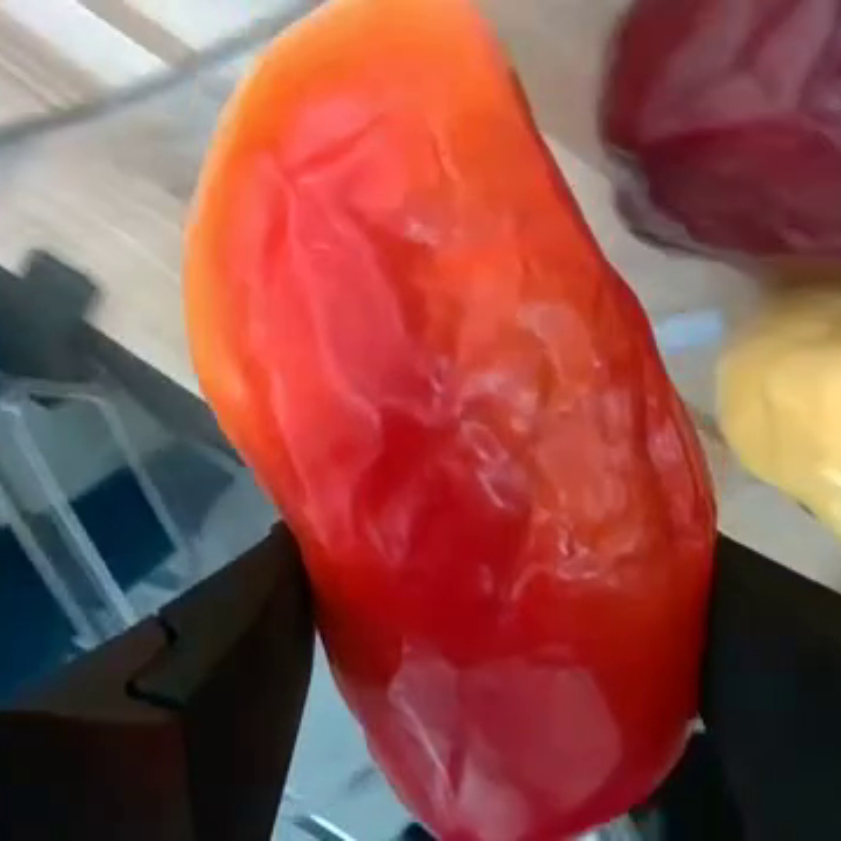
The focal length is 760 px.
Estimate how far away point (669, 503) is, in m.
0.085
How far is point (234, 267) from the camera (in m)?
0.085
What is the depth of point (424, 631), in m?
0.086
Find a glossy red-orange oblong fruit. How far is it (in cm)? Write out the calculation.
Pixel: (435, 384)
Edges: (276, 499), (648, 328)
Size in pixels = √((648 − 276)² + (499 − 328)²) = 409 px
True size ≈ 4.7 cm
Depth = focal length × true size / size in pixels = 760 × 4.7 / 409 = 8.7 cm
